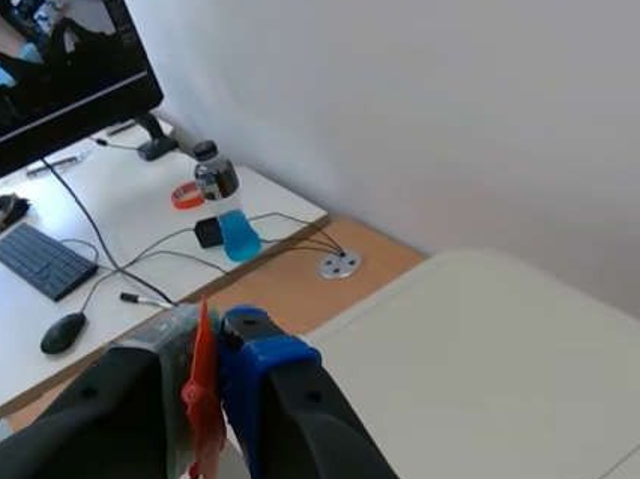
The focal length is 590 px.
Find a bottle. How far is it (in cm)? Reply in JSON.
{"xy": [215, 174], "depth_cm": 98.9}
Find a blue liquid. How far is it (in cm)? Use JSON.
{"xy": [242, 242], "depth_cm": 109.5}
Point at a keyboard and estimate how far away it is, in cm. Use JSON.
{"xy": [29, 251], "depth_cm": 134.7}
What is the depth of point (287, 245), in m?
1.105
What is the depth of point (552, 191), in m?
0.679
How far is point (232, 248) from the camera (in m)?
1.100
